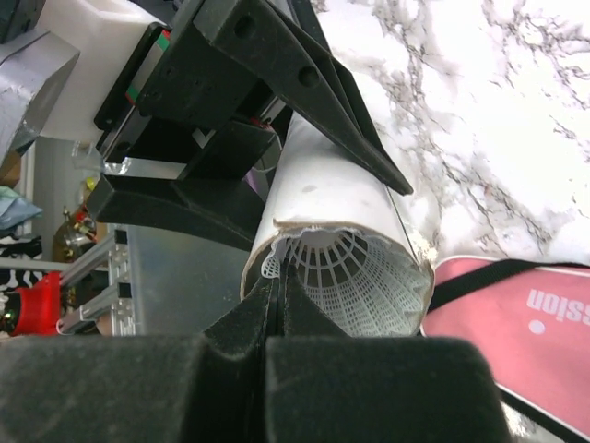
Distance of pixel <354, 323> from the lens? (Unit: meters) 0.149 m
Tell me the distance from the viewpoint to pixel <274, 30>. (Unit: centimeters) 12.5 cm
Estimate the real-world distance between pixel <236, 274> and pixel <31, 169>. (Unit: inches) 77.4 in
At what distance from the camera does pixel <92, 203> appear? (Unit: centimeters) 15.2 cm
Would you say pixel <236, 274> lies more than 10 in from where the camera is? yes
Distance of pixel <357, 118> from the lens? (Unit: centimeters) 18.6 cm
